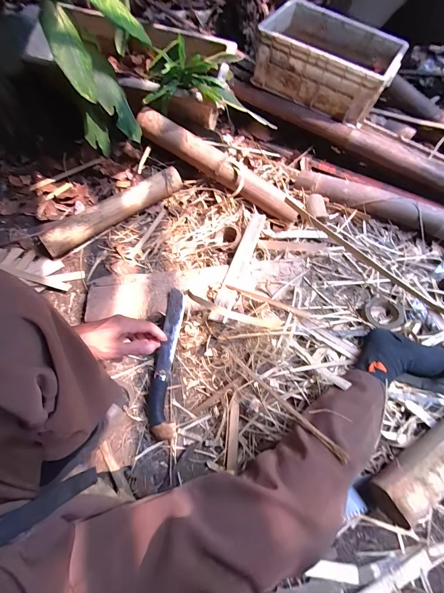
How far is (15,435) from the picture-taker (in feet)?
0.73

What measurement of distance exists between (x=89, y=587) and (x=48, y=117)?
1359mm

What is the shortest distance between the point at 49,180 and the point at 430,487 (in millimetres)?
1310

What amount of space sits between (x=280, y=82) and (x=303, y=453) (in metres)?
1.02

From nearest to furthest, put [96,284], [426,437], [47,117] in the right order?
1. [426,437]
2. [96,284]
3. [47,117]

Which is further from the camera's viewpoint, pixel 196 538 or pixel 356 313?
pixel 356 313

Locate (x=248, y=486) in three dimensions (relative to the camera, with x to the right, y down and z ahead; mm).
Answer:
(38, 268, 396)

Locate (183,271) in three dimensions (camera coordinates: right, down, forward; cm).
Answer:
(-10.1, -6.7, 74.4)

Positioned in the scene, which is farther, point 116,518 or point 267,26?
point 267,26

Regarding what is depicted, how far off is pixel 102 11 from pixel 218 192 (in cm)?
73.3

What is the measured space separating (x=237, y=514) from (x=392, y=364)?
427 millimetres

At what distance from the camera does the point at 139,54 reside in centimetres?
94.6

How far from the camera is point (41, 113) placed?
3.552 ft

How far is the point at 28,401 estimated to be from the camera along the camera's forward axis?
0.622ft

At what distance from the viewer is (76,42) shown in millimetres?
758

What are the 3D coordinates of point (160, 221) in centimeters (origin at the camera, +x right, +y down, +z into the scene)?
(-19.3, -23.6, 87.8)

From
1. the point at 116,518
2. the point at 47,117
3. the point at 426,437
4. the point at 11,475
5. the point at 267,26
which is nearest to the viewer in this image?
the point at 11,475

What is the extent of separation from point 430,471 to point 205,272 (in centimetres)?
61.4

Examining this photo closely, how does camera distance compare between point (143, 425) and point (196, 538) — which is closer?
point (196, 538)

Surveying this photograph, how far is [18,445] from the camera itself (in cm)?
23.5

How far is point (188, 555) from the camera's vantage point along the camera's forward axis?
34.2 centimetres

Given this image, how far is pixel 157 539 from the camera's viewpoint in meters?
0.36

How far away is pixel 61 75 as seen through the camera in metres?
0.82
